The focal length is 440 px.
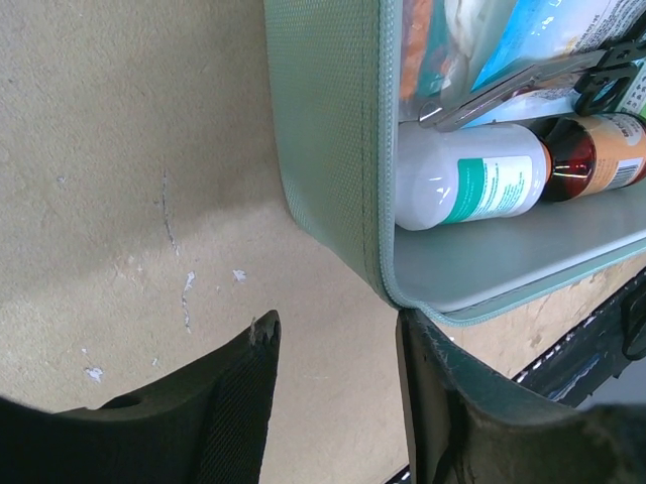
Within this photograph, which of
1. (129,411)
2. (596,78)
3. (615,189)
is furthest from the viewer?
(615,189)

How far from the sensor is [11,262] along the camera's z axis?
16.2cm

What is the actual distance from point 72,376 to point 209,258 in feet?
0.238

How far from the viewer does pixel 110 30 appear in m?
0.147

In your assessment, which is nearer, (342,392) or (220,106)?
(220,106)

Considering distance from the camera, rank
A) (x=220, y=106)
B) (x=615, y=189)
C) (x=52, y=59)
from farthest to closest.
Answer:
(x=615, y=189)
(x=220, y=106)
(x=52, y=59)

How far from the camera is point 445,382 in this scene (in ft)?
0.275

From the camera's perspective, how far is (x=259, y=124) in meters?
0.180

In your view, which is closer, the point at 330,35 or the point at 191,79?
the point at 330,35

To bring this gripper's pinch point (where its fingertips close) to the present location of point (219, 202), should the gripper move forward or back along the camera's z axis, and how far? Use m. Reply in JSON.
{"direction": "forward", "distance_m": 0.037}

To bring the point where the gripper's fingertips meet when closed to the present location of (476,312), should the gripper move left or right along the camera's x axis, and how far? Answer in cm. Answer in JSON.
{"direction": "right", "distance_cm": 4.9}

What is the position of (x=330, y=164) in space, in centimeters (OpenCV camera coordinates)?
(0.3, -2.4, 13.8)

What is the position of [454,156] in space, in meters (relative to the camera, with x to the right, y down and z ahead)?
(0.052, -0.034, 0.167)

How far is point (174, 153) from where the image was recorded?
17.0 centimetres

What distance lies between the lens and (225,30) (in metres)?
0.161

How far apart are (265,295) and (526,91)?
0.503 feet

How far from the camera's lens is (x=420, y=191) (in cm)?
16.5

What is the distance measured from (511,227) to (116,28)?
0.176 meters

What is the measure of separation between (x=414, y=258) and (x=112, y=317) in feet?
0.410

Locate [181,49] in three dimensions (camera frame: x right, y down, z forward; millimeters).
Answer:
(-49, -67, 158)

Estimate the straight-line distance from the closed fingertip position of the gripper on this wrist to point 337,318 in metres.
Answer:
0.093

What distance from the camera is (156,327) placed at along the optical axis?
0.195 meters

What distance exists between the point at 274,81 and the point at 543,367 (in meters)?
0.342

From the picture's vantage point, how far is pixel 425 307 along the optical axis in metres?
0.146

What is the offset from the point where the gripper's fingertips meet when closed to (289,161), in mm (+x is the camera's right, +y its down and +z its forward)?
(-21, -58, 26)

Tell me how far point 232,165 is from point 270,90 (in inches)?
1.33

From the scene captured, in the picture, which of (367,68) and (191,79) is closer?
(367,68)
